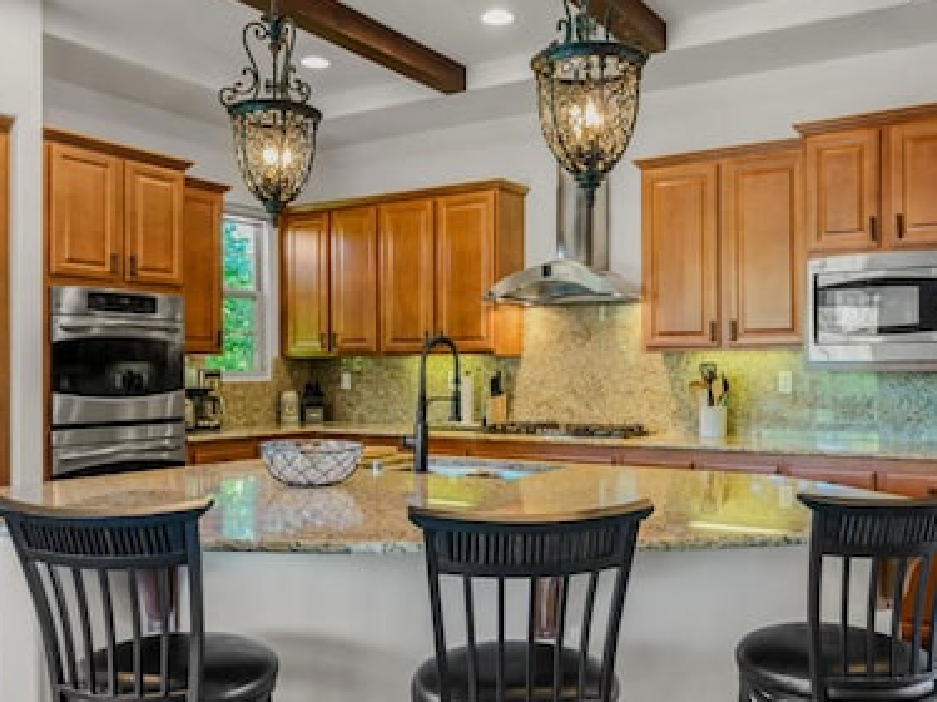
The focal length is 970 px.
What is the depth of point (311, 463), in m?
2.850
